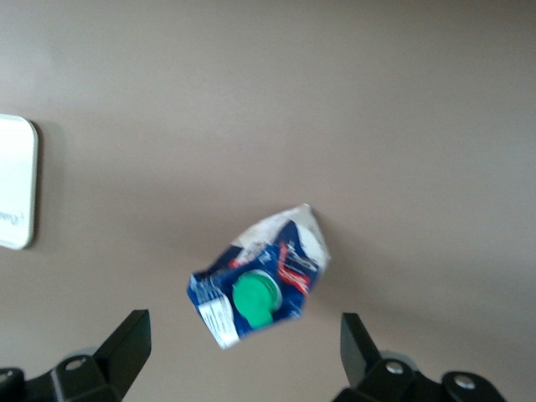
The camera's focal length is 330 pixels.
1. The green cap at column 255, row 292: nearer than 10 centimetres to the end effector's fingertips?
yes
